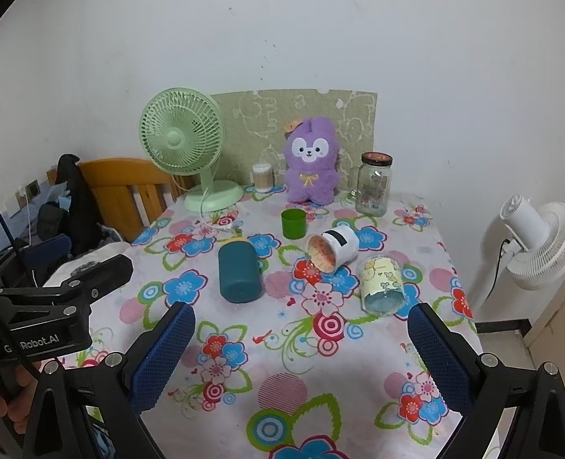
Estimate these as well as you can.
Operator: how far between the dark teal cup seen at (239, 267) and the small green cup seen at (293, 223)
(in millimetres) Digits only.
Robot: 163
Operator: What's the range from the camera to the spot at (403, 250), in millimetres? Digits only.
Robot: 470
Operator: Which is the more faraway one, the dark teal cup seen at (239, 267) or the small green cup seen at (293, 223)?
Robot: small green cup
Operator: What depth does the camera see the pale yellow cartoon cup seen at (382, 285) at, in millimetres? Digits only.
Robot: 319
